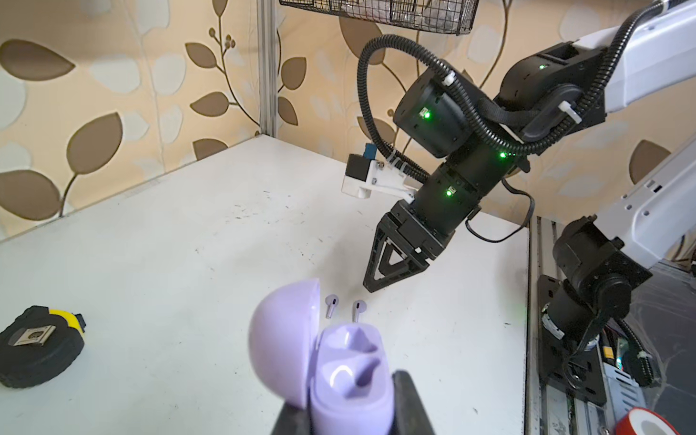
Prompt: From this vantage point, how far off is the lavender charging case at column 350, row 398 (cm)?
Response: 7 cm

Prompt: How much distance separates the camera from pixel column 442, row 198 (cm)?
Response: 32 cm

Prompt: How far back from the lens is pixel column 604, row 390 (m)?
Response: 0.37 m

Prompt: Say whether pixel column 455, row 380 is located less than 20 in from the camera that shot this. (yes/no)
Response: yes

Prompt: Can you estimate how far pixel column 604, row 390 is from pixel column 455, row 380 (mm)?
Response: 175 mm

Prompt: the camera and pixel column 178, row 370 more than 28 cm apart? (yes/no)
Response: yes

